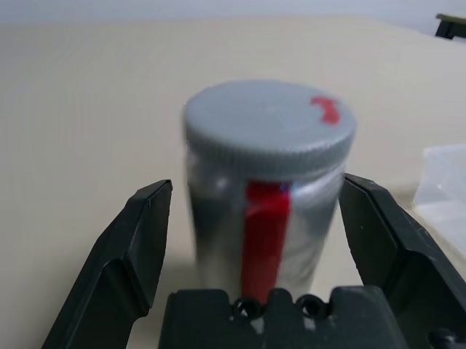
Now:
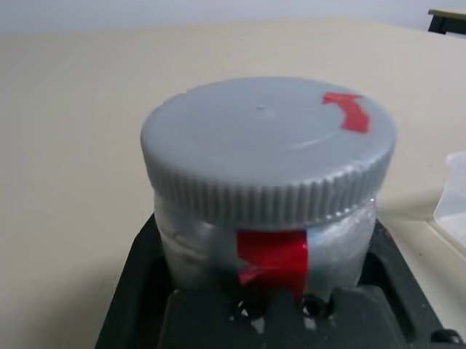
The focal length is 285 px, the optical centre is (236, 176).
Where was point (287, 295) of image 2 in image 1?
on the gripper
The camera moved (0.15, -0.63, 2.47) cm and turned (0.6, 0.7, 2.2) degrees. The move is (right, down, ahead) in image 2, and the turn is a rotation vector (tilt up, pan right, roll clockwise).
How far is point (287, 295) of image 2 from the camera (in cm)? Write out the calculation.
In image 1: it moves with the camera, so can't triangulate
Depth ~ 6.0 cm
